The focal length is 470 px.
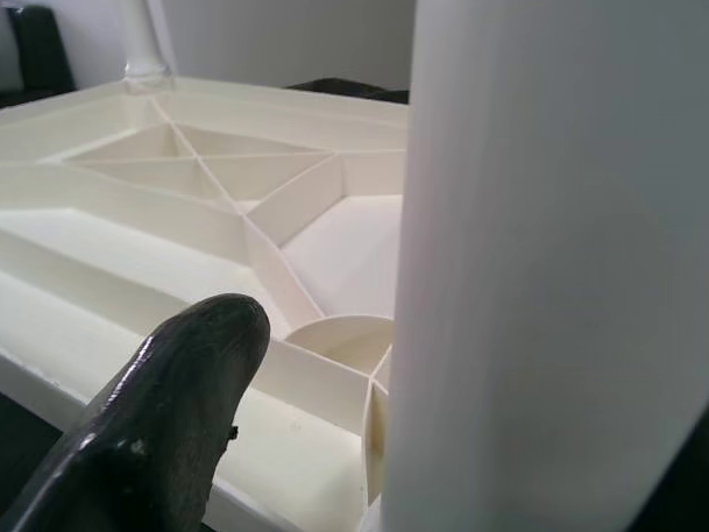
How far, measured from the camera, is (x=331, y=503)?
13.0cm

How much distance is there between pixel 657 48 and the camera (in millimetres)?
40

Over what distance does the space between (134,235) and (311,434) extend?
186mm

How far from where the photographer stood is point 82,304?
224 millimetres

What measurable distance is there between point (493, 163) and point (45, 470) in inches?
2.44

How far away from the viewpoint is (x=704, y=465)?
2.19 inches

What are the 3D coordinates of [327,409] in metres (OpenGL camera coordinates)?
(-0.009, -0.047, -0.155)

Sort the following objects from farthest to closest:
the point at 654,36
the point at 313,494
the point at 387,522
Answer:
the point at 313,494 → the point at 387,522 → the point at 654,36

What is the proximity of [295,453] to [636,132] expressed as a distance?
0.13 m

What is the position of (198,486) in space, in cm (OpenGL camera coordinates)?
(-2.2, -3.1, -6.7)

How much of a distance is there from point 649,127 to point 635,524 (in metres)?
0.05

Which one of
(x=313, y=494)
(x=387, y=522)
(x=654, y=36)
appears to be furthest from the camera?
(x=313, y=494)

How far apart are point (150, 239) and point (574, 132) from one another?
0.27m

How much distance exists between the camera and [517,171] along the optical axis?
46 millimetres

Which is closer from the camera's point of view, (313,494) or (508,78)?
(508,78)

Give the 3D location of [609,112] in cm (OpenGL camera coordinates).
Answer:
(2.3, 1.4, -4.3)

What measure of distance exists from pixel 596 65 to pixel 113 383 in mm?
68

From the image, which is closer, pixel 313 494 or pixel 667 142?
pixel 667 142

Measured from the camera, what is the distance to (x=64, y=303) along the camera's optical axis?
0.23 metres

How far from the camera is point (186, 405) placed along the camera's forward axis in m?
0.07

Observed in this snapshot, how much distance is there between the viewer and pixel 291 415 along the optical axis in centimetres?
15.9

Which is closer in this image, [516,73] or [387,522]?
[516,73]

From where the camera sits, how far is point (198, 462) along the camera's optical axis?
2.62 inches
